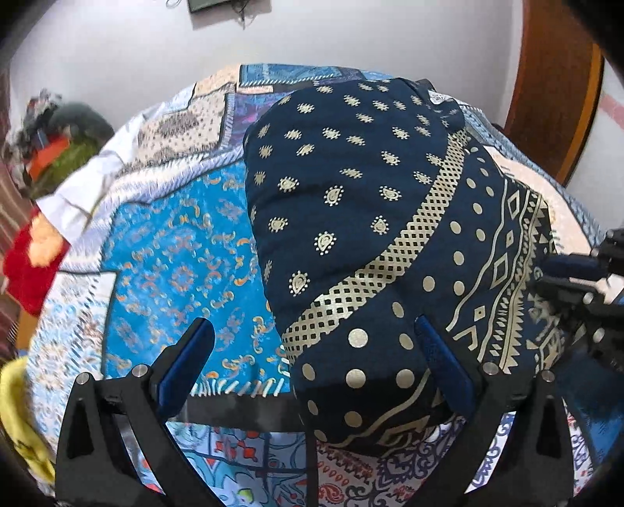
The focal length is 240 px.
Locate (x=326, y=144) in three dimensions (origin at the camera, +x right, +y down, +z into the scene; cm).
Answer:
(0.8, -6.7, 13.9)

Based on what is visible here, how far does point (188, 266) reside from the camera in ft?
0.804

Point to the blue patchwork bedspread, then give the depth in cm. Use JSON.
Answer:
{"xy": [172, 265], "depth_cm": 24.5}

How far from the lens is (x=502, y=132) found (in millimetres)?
1463

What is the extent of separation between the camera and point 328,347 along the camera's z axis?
94 mm

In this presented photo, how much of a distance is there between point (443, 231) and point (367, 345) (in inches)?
3.23

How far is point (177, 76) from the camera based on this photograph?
35.95 inches

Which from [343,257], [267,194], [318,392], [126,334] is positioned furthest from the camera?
[126,334]

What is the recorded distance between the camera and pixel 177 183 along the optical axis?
0.941ft

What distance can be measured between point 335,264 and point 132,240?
0.917 feet

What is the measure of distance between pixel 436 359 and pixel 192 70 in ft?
5.019

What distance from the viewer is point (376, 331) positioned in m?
0.094

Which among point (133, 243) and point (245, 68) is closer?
point (133, 243)

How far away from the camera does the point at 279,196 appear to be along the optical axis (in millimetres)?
132

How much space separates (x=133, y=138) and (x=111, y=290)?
0.461 m

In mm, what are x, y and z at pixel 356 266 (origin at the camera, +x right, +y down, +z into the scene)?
(20, 7, 112)

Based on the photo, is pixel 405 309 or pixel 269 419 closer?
pixel 405 309

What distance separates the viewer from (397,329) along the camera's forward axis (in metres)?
0.095
